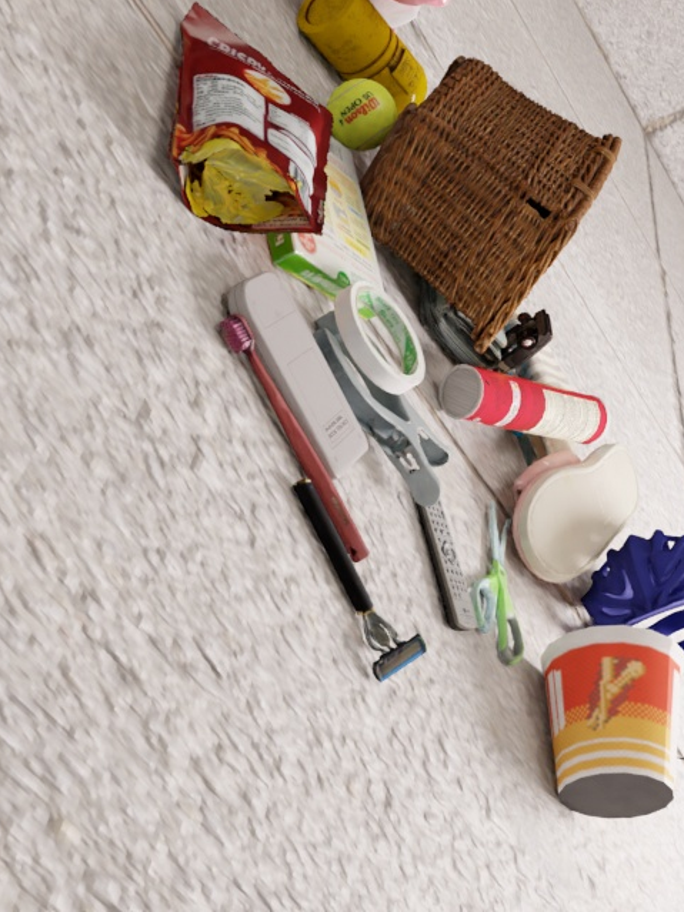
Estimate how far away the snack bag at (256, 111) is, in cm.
97.1
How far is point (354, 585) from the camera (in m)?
0.869
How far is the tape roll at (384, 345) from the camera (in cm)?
101.9
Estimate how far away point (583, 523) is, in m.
1.270
